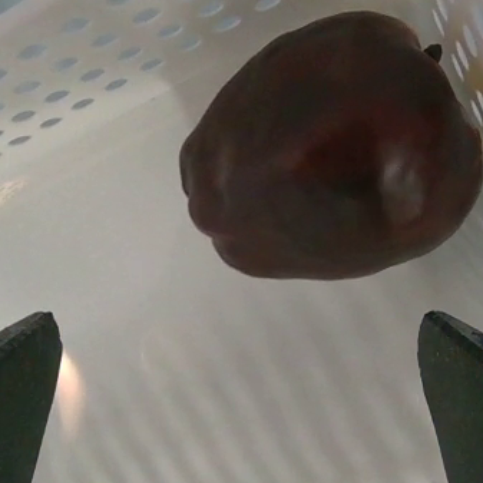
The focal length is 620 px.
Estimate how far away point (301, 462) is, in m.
0.231
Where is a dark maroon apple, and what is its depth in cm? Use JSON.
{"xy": [334, 154], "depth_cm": 14.5}
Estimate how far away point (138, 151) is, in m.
0.237
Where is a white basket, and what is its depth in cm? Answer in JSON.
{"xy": [241, 480], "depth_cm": 24.0}
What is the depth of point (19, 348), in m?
0.124
